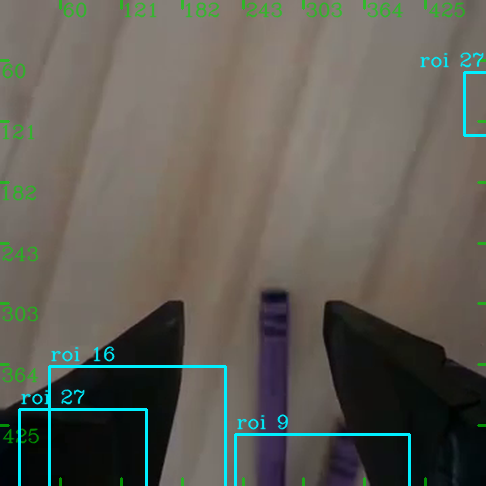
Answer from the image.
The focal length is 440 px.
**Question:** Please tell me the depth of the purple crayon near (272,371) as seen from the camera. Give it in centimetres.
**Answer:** 12.7

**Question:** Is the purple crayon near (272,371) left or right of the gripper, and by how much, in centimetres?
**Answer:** 0.3 to the right

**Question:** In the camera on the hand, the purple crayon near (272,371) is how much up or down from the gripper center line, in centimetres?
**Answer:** 2.2 down

